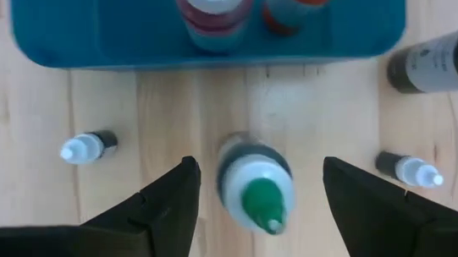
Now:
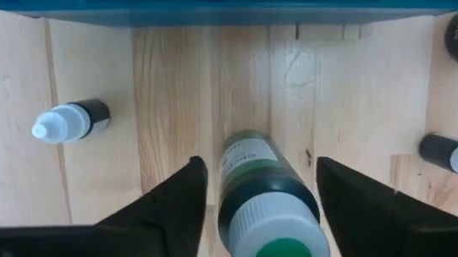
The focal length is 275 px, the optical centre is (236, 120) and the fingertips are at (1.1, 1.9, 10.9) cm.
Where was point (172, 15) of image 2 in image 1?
[167, 66]
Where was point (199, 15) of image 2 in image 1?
[188, 66]
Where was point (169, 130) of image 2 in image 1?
[166, 153]
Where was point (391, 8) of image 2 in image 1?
[333, 57]
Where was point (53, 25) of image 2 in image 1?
[74, 73]
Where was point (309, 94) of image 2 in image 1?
[280, 120]
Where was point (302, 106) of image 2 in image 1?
[275, 130]
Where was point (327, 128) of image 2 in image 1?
[296, 147]
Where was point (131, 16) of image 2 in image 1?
[137, 67]
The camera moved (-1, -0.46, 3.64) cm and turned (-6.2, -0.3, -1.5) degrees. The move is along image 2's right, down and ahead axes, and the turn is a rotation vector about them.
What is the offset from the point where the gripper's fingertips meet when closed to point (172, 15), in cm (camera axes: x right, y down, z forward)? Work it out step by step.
Match in image 1: (167, 66)
Lens distortion: small
Corrected for the turn = (167, 66) rotated by (6.2, 0.3, 1.5) degrees = (168, 33)
Parallax in y = 33 - 15 = 18 px
Pixels from centre = 33 - 120 = -87 px
Depth = (focal length * move down - pixels from centre * move ahead) / parallax = (275 * (-0.46) - (-87) * 3.64) / 18 = (-126.5 - (-316.68)) / 18 = 190.18 / 18 = 10.6 cm
Right of the camera = (x - centre x) * depth / focal length = (172 - 236) * 10.6 / 275 = -2.5 cm
Down from the camera = (y - centre y) * depth / focal length = (15 - 120) * 10.6 / 275 = -4.0 cm
From the fingertips = (right, down, depth) - fingertips = (-2.5, -4.0, 10.6) - (1.1, 1.9, 10.9) = (-3.6, -5.9, -0.3) cm
Would closing now pinch that exact spot? no
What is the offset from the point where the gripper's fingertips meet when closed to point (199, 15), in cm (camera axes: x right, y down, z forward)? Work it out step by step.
Match in image 1: (188, 66)
Lens distortion: small
Corrected for the turn = (188, 66) rotated by (6.2, 0.3, 1.5) degrees = (190, 33)
Parallax in y = 33 - 15 = 18 px
Pixels from centre = 33 - 120 = -87 px
Depth = (focal length * move down - pixels from centre * move ahead) / parallax = (275 * (-0.46) - (-87) * 3.64) / 18 = (-126.5 - (-316.68)) / 18 = 190.18 / 18 = 10.6 cm
Right of the camera = (x - centre x) * depth / focal length = (199 - 236) * 10.6 / 275 = -1.4 cm
Down from the camera = (y - centre y) * depth / focal length = (15 - 120) * 10.6 / 275 = -4.0 cm
From the fingertips = (right, down, depth) - fingertips = (-1.4, -4.0, 10.6) - (1.1, 1.9, 10.9) = (-2.5, -5.9, -0.3) cm
Would closing now pinch that exact spot? no
